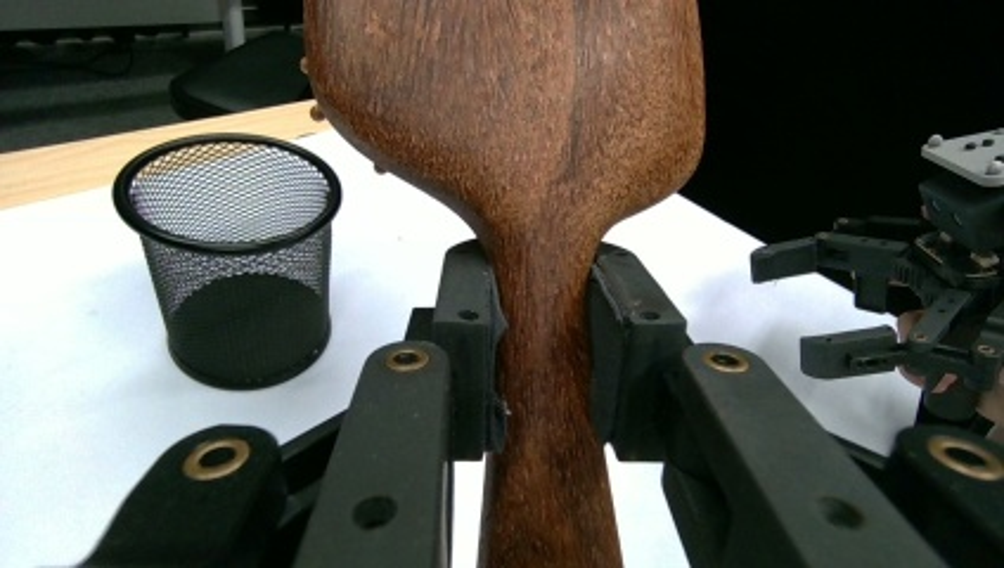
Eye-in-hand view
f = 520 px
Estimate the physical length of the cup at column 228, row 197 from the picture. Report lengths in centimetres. I make the cup at column 228, row 197 about 12.7 centimetres.
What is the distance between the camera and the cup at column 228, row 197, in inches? Estimated at 10.1 inches.
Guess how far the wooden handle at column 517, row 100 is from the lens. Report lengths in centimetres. Its depth is about 8.9 centimetres.
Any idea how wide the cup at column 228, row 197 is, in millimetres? Approximately 83 millimetres.
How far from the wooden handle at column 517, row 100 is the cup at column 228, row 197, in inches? My estimate is 8.5 inches.
